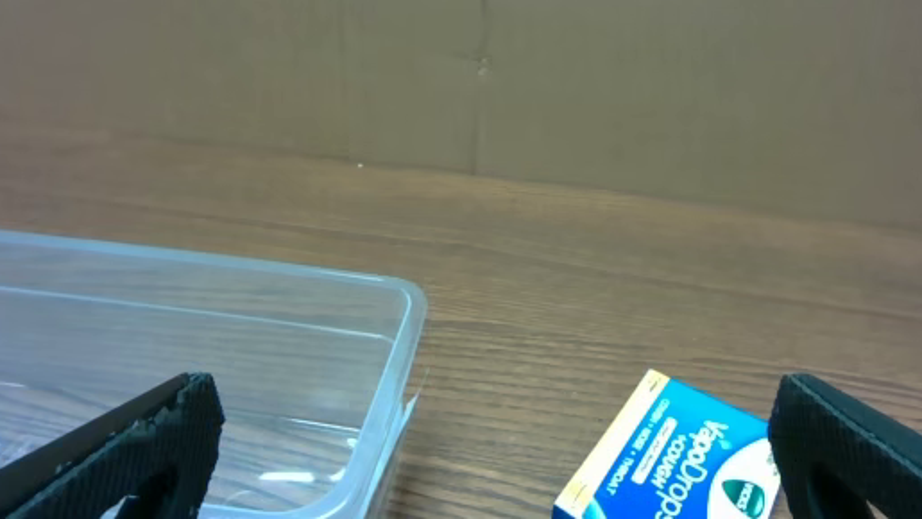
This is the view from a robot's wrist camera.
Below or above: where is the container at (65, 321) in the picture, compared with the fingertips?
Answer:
above
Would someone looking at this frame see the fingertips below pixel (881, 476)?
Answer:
no
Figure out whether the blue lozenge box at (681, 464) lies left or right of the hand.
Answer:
right
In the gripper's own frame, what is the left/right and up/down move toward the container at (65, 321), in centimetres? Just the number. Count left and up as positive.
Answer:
+24, -13
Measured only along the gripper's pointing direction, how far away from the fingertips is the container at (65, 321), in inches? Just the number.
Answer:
7
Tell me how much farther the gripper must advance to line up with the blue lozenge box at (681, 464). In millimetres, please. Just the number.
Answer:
128
